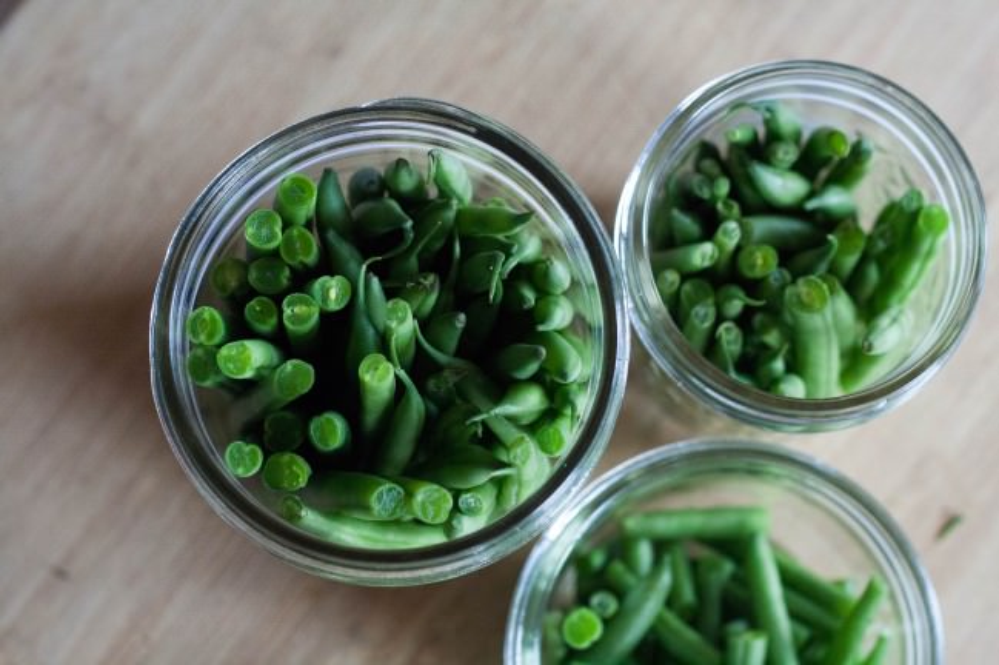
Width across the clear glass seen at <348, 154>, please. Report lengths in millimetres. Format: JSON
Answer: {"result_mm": 103}
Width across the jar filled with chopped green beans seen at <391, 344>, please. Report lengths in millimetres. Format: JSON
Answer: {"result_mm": 103}
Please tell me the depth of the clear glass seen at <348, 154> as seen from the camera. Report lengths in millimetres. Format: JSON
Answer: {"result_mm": 416}
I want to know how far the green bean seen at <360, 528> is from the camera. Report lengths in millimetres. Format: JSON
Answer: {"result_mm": 384}
